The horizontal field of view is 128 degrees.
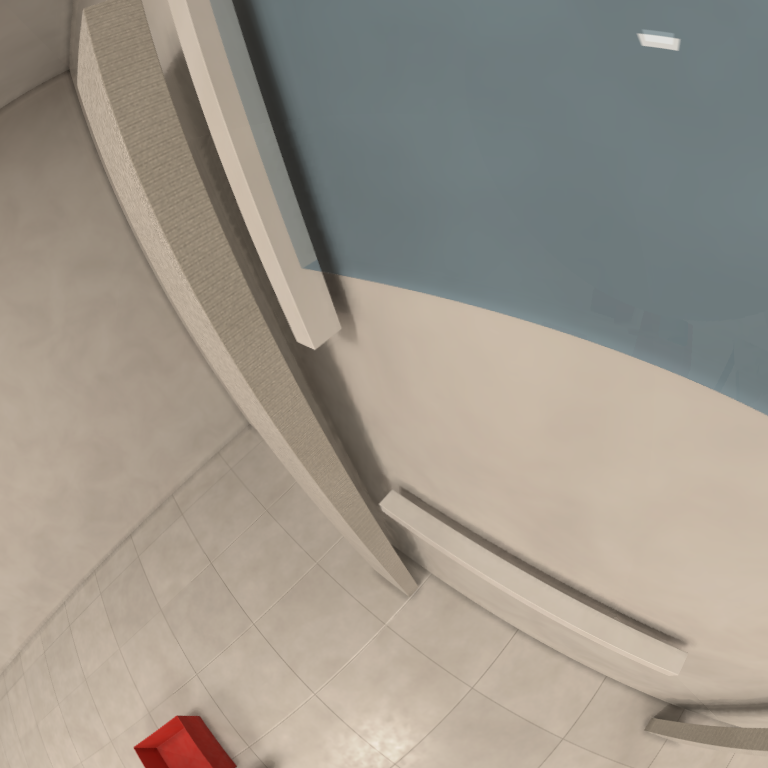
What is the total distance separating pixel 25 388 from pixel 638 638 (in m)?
3.182

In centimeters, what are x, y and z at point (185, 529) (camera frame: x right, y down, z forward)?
(-159.7, 117.1, 228.3)

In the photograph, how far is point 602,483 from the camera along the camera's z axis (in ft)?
1.266

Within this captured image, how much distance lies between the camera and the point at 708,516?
0.878 feet

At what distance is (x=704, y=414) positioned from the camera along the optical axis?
224 millimetres

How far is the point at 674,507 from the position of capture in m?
0.307

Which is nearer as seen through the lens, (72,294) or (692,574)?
(692,574)

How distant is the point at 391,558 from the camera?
1.250 metres

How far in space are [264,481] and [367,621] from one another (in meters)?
1.345

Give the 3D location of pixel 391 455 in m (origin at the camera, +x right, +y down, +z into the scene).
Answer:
(0.019, 0.182, 0.865)

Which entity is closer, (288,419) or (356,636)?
(288,419)

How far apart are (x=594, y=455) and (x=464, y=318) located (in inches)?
9.36

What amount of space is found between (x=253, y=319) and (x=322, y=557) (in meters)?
1.897

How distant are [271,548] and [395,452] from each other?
5.737 ft

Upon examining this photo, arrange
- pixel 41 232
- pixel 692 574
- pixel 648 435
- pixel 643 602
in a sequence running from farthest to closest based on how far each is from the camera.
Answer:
pixel 41 232, pixel 643 602, pixel 692 574, pixel 648 435

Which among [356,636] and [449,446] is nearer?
[449,446]

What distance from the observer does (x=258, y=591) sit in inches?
72.72

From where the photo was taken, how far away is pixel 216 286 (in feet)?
1.451

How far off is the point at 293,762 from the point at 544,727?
1.332 meters

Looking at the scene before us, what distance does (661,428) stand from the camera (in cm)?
27.3

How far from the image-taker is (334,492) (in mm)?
821

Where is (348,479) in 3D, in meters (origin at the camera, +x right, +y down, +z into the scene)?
(-0.090, 0.241, 0.845)

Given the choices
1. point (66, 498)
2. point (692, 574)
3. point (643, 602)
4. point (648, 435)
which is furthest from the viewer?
point (66, 498)
